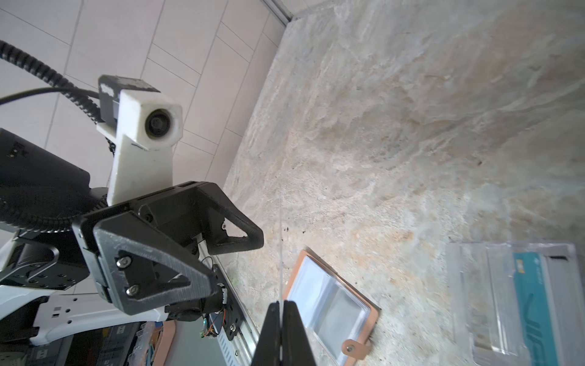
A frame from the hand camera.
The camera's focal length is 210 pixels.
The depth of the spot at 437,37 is 31.7 cm.
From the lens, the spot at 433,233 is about 26.7 cm away.
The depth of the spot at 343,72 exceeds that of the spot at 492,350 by 23.1 cm.
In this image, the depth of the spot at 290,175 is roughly 48.9 cm.
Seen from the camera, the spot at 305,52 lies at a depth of 55.5 cm.
